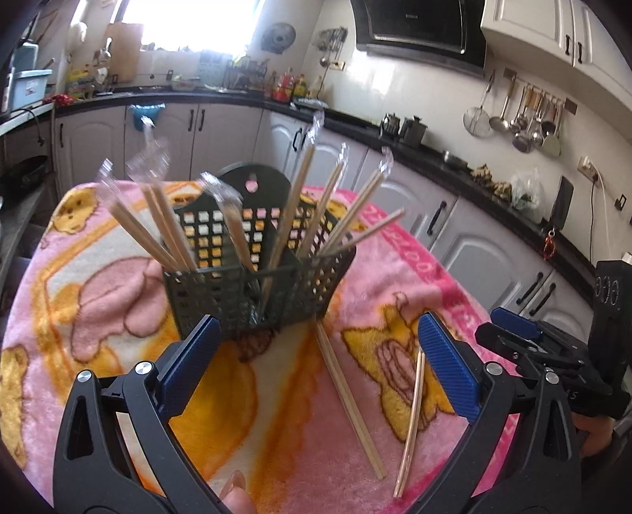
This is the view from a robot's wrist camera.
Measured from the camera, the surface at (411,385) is 24 centimeters away.
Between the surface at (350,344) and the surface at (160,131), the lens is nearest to the surface at (350,344).
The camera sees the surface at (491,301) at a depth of 62 centimeters.
